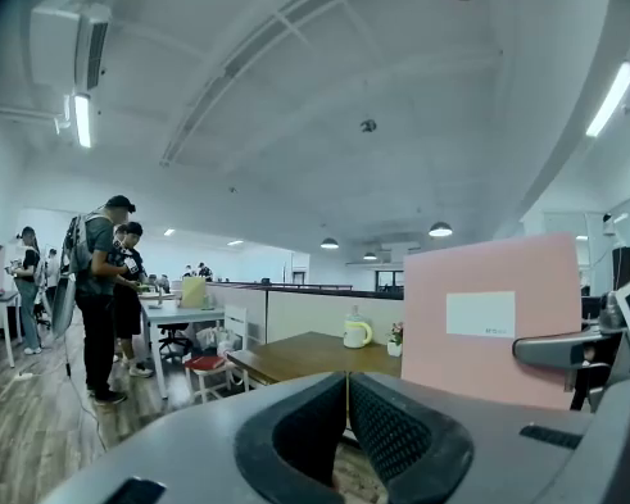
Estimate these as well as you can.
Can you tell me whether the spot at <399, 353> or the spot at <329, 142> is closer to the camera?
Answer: The spot at <399, 353>.
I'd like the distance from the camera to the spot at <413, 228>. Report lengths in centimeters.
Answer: 546 cm.
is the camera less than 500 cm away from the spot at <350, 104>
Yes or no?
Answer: Yes.
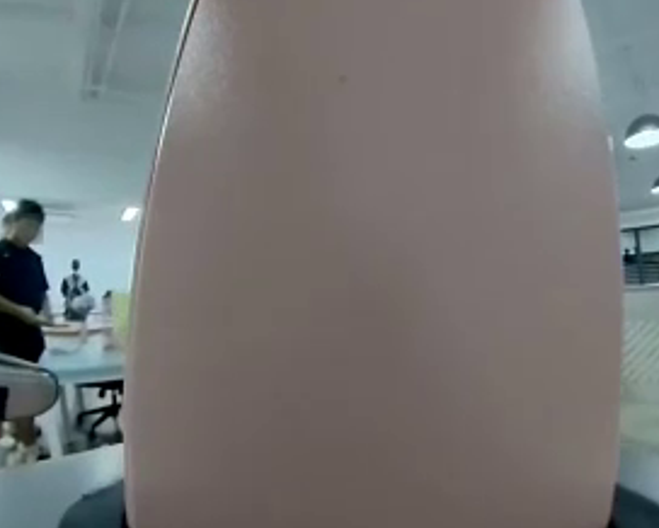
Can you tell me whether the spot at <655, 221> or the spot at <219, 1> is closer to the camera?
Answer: The spot at <219, 1>.
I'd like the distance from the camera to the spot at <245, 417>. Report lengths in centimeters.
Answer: 6 cm.
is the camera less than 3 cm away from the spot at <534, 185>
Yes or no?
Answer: No.
